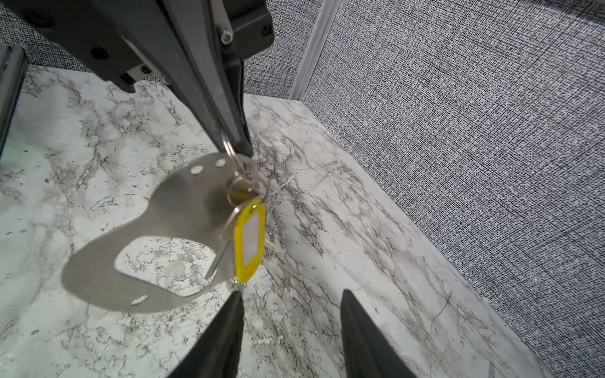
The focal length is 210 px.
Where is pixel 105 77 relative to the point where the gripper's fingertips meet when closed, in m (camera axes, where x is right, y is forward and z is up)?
(-0.099, 0.018, 0.103)

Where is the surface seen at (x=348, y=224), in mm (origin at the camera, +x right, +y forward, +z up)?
(118, 454, -86)

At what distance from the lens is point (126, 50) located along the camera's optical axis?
10.9 cm

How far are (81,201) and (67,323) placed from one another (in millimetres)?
145

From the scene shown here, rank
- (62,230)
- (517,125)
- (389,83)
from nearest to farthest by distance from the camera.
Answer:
(62,230) < (517,125) < (389,83)

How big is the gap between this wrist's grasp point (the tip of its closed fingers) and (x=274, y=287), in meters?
0.229

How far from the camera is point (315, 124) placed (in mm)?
739

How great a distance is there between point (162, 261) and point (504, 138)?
656mm

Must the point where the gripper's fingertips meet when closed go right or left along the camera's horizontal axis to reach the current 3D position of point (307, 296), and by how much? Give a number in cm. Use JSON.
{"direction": "right", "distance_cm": 2.2}

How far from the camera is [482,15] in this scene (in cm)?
44.0

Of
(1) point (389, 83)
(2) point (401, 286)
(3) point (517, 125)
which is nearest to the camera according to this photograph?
(2) point (401, 286)

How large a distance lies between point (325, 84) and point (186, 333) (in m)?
0.778

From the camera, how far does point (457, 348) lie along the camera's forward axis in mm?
346

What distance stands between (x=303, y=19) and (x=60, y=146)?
28.16 inches

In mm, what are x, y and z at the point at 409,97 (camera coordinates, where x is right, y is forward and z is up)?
(314, 574, 212)

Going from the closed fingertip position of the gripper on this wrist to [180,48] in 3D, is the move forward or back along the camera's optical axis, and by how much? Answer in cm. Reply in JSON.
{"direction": "back", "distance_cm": 2.0}

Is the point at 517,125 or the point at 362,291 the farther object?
the point at 517,125

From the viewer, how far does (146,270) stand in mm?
258

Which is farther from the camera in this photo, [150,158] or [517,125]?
[517,125]

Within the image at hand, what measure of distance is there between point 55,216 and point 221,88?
0.330 metres

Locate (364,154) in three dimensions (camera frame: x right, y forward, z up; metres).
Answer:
(0.233, 0.692, 0.081)

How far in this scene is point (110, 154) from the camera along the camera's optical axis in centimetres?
34.9

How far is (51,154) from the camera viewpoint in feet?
1.019

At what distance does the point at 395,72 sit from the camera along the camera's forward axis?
1.943 feet

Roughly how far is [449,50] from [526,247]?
1.407 feet

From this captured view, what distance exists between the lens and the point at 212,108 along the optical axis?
0.077 metres

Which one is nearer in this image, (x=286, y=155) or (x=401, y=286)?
(x=401, y=286)
